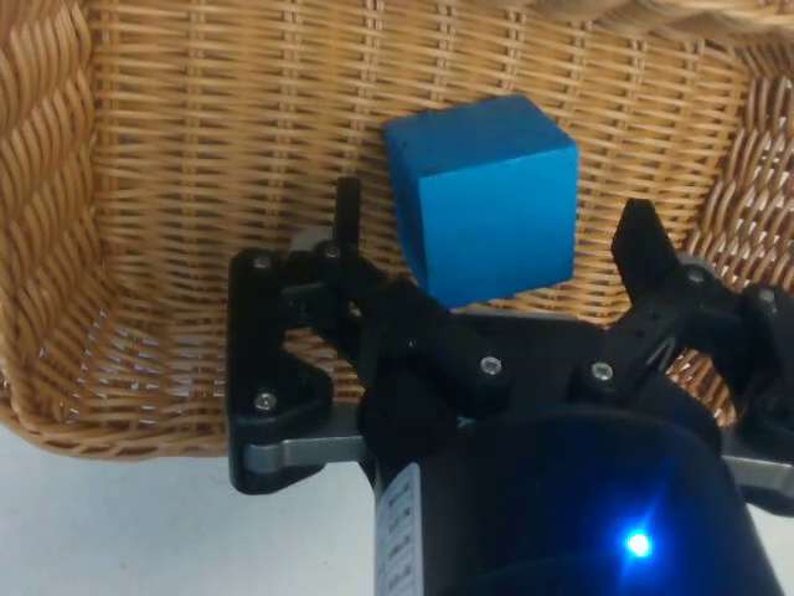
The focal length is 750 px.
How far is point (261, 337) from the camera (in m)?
0.159
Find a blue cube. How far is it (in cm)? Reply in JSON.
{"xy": [484, 173], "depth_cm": 22.2}
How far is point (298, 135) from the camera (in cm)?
26.0
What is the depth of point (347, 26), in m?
0.246
